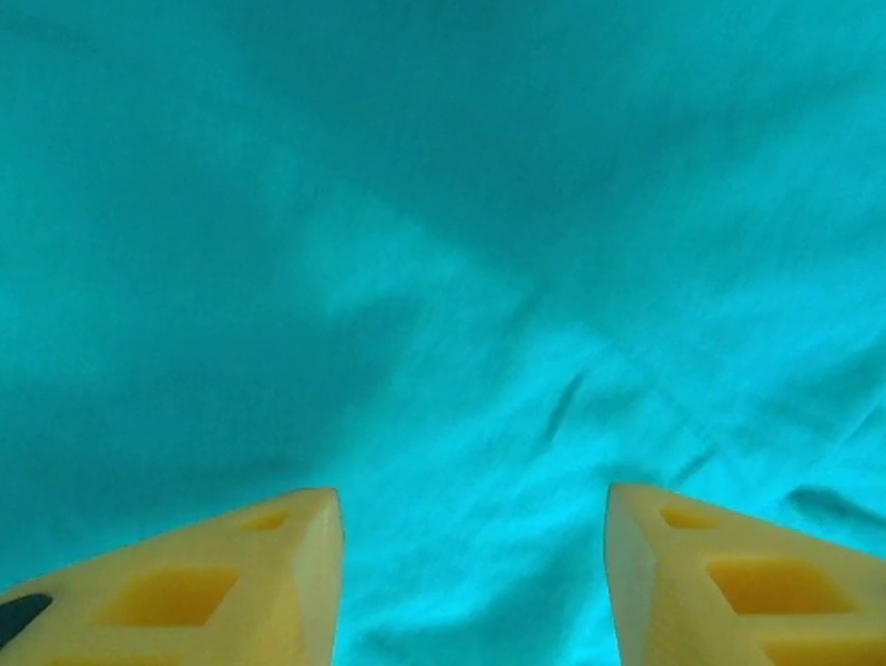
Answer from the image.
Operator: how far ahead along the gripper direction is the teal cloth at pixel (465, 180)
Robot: around 35 mm
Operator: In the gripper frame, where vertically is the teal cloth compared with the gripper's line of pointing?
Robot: 36 mm up
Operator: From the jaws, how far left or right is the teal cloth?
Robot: 1 mm left
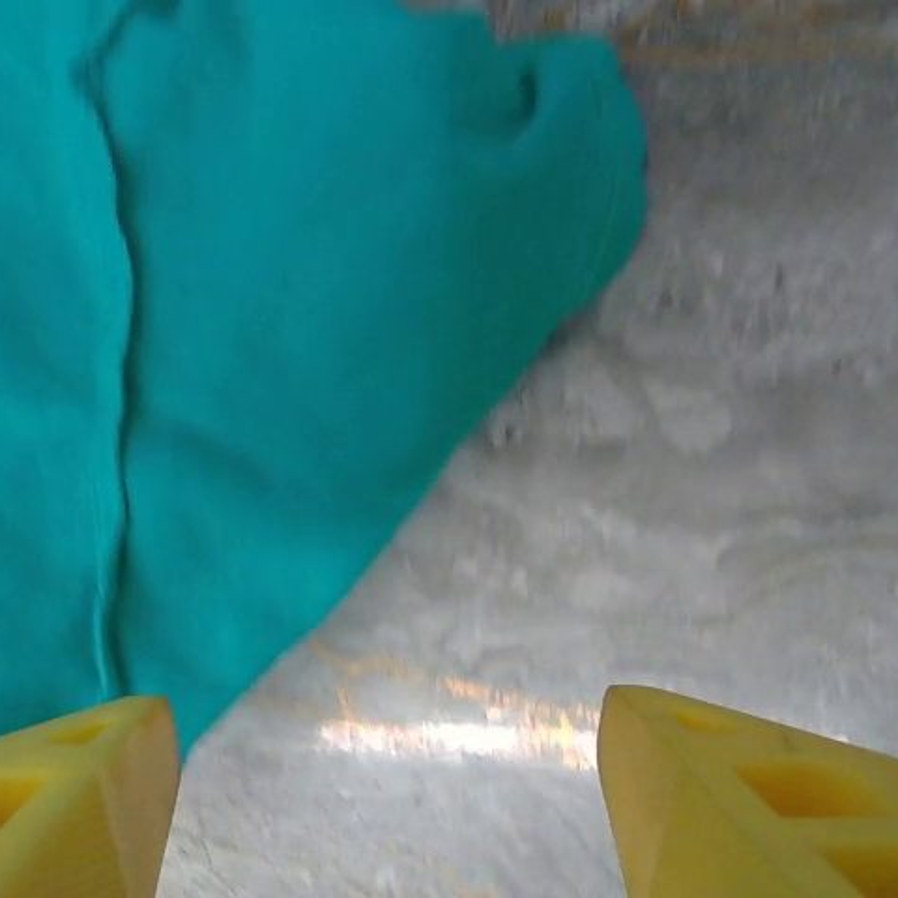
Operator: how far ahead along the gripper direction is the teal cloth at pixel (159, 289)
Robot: around 84 mm
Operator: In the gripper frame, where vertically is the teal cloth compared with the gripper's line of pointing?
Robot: 37 mm up
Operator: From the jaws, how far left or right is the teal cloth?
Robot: 47 mm left
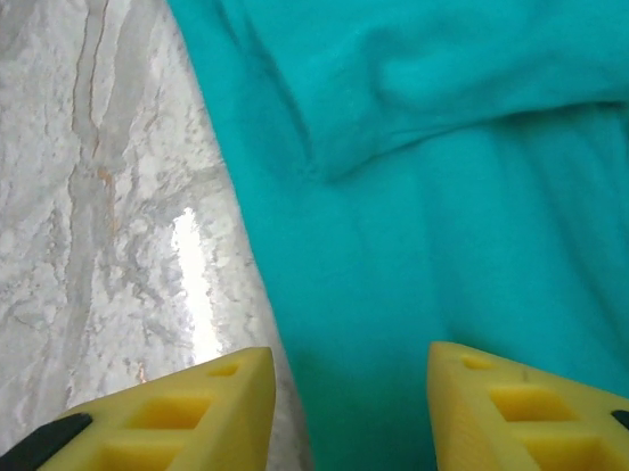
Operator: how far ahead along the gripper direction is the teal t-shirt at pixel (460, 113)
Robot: around 39 mm
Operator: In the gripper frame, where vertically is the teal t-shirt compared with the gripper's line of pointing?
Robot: 44 mm up
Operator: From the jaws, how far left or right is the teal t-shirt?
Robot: 27 mm right
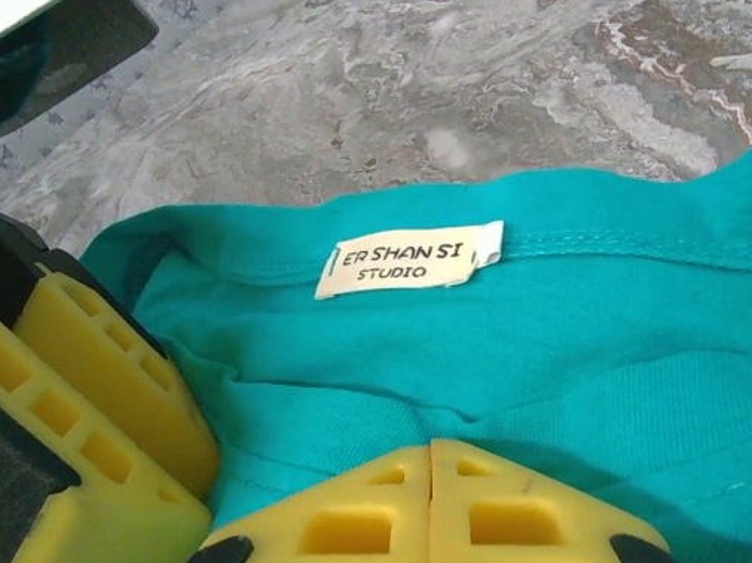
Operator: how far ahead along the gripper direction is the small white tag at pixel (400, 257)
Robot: around 47 mm
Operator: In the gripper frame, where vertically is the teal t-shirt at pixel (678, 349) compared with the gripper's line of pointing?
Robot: 15 mm up
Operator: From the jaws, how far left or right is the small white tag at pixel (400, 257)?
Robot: 6 mm left
